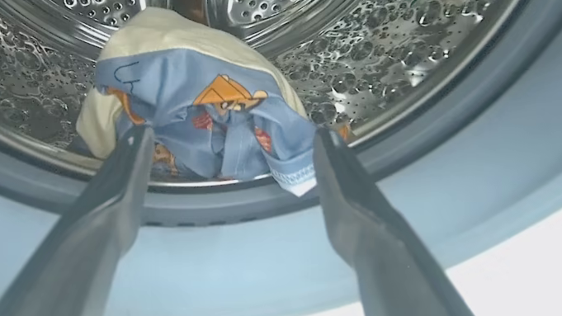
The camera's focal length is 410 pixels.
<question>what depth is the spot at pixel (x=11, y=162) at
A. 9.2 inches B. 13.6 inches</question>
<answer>A</answer>
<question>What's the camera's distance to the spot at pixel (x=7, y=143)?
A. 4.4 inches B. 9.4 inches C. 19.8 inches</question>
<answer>B</answer>
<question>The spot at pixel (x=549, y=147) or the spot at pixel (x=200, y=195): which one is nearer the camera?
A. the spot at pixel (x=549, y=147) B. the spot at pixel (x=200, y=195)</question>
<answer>A</answer>
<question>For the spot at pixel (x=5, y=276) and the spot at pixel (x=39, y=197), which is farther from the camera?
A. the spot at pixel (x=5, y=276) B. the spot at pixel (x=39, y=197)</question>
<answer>B</answer>
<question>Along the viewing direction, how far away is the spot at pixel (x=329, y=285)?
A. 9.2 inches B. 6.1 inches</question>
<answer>A</answer>
